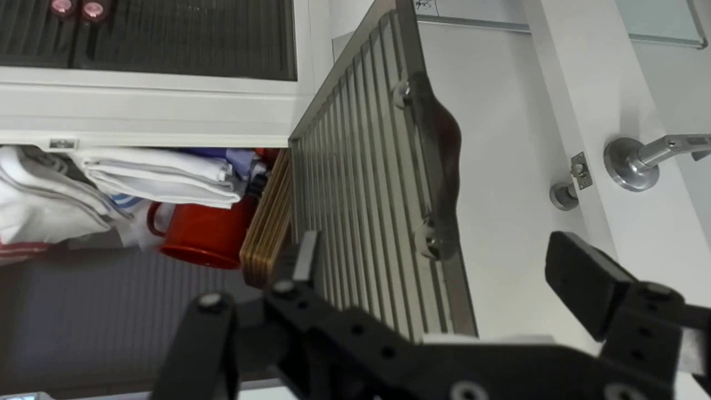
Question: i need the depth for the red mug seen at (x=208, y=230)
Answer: Around 0.398 metres.

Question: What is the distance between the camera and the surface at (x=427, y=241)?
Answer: Around 0.185 metres.

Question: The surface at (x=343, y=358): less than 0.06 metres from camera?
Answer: No.

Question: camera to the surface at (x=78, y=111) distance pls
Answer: Around 0.341 metres.

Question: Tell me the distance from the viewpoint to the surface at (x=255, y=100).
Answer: Around 0.375 metres.

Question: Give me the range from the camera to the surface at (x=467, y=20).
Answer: Around 0.912 metres.

